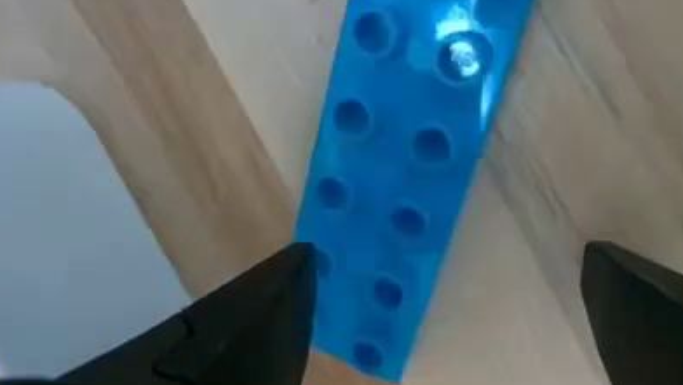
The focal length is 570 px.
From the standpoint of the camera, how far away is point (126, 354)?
0.07m

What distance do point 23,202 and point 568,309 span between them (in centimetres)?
11.5

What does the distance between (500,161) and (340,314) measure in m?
0.05

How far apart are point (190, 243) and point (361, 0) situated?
0.258 feet

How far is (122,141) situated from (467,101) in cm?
9.1

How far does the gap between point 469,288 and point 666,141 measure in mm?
49

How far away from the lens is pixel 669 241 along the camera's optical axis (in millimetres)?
100

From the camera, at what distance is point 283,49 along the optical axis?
121 mm

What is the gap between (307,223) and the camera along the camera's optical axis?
11.9cm

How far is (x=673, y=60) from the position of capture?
9.0 centimetres

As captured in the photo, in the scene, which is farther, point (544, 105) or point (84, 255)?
point (84, 255)

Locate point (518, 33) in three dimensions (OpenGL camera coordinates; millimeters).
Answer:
(30, 27, -92)

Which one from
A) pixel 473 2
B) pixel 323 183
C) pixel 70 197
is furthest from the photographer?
pixel 70 197

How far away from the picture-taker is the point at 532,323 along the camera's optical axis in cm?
11.7

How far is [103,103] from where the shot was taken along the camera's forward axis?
0.15m

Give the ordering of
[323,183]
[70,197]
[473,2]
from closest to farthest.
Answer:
[473,2]
[323,183]
[70,197]

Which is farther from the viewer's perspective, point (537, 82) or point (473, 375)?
point (473, 375)

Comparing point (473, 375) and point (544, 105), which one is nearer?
point (544, 105)

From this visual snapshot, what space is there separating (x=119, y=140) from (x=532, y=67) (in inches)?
4.03

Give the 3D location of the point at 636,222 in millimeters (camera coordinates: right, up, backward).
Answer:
(56, -6, -101)

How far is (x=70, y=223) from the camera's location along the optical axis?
0.435 feet

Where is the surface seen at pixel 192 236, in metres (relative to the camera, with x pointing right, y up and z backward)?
(-0.037, -0.011, -0.147)

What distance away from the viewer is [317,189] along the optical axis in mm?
116
